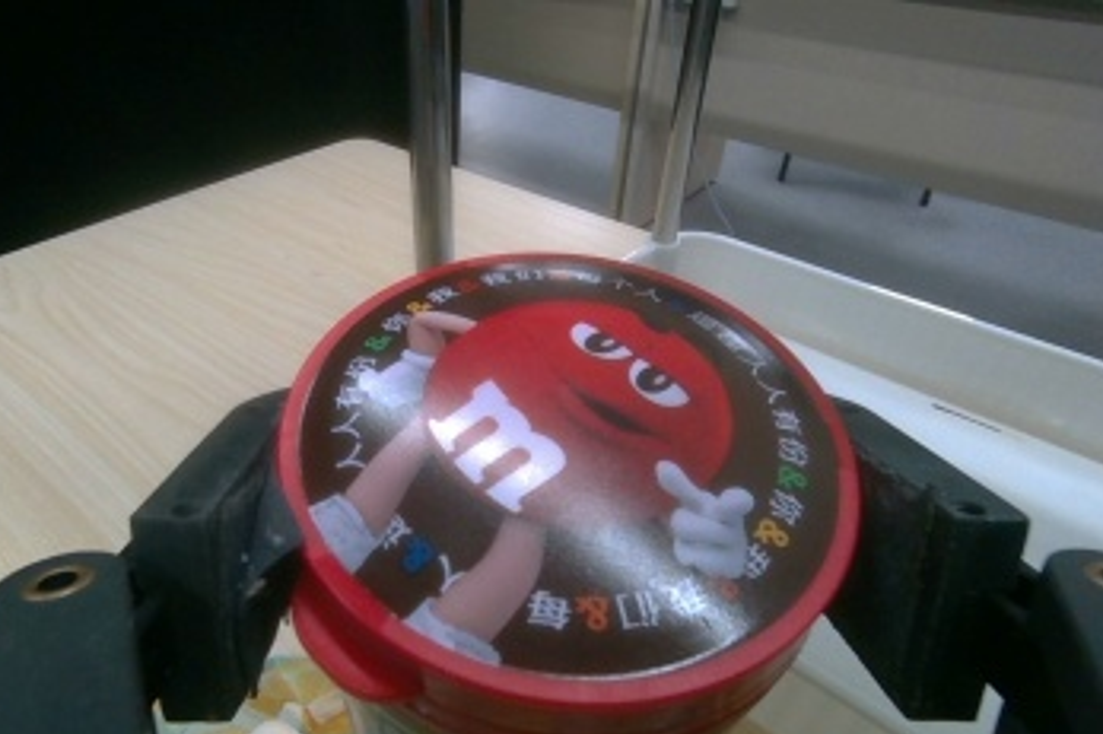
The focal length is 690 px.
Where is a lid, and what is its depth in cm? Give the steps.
Position in the image: (567, 462)
Opposite edges: (284, 479), (853, 479)
Size in pixels = 853 - 284 = 569 px
Real size: about 6.4 cm
Depth = focal length * real size / size in pixels = 690 * 6.4 / 569 = 7.8 cm
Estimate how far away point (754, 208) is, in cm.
220.3
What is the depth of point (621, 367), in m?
0.088
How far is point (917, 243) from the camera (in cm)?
204.5
